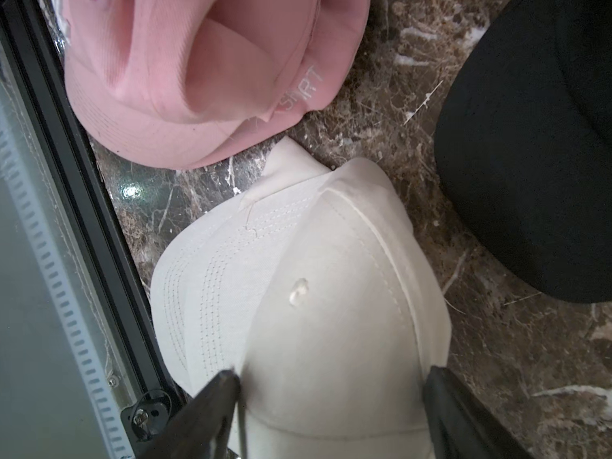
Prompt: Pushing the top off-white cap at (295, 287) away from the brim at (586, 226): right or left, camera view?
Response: Left.

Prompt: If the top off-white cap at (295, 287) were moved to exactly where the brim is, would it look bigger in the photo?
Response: No.

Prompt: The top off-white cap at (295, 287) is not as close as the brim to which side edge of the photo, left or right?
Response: Right.

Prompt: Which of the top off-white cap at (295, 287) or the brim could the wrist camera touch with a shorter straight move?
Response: The top off-white cap.

